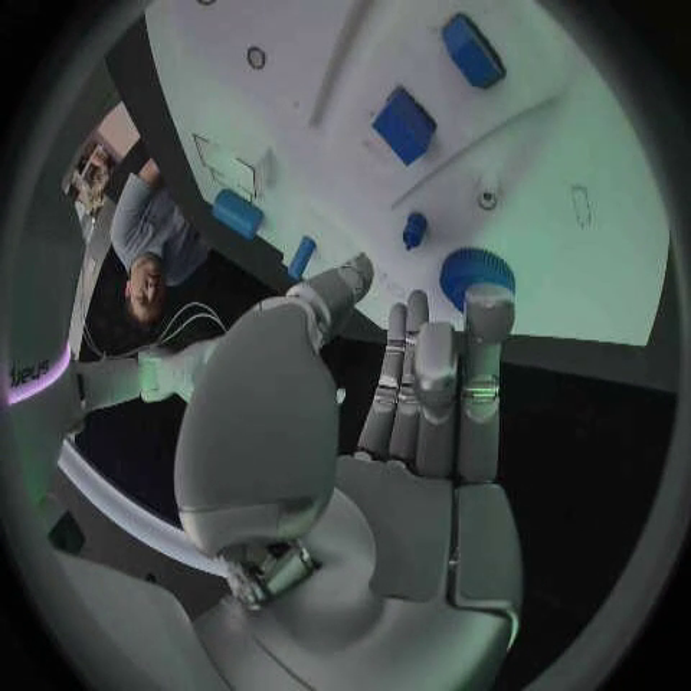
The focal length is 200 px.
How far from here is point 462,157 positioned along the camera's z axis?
0.071 m

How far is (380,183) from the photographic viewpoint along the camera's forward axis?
0.361 ft

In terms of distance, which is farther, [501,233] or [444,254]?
[444,254]

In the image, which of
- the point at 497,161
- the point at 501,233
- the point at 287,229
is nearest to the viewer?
the point at 497,161

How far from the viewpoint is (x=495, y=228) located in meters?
0.093

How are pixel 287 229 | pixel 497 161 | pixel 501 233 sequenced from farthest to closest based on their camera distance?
pixel 287 229
pixel 501 233
pixel 497 161

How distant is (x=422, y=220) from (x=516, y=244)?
65 millimetres

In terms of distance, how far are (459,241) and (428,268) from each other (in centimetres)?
4.5

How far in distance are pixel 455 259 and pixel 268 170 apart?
17.0cm

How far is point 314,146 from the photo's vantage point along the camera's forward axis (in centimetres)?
10.4

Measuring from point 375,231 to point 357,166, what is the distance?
0.055 meters

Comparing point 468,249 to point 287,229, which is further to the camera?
point 287,229

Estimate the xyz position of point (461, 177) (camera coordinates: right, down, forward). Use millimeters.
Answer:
(62, -73, 81)

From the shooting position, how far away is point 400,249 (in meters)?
0.161

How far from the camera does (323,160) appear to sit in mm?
112

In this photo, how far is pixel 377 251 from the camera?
0.180 metres

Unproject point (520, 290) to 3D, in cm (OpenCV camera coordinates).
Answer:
(13.7, -3.5, 11.6)

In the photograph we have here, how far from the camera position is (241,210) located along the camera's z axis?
0.645 ft

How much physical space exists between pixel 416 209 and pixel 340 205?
0.210 ft

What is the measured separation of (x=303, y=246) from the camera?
19.2 centimetres

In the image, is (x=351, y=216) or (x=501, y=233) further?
(x=351, y=216)

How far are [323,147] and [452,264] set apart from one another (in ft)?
0.371

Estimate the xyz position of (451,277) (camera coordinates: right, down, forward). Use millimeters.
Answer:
(79, -42, 133)
